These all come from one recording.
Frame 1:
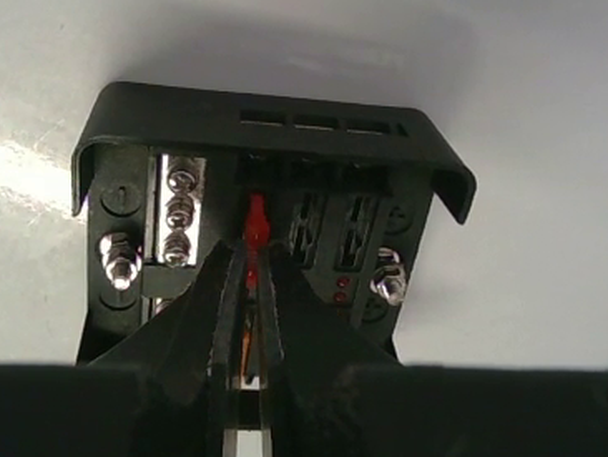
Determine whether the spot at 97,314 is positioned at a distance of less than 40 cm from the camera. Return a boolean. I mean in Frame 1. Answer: True
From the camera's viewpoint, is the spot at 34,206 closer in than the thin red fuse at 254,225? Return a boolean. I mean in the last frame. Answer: False
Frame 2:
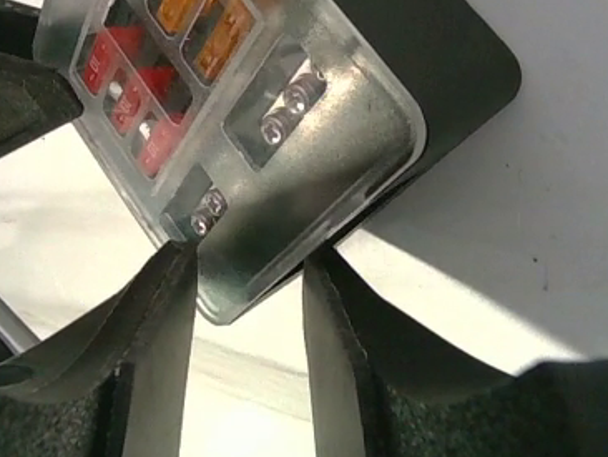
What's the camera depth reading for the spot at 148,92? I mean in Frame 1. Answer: 15.1 cm.
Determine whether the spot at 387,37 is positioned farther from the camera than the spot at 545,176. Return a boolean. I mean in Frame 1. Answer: False
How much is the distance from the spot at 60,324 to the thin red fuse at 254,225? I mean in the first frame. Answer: 8.3 cm.
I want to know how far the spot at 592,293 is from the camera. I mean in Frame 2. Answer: 12.8 cm.
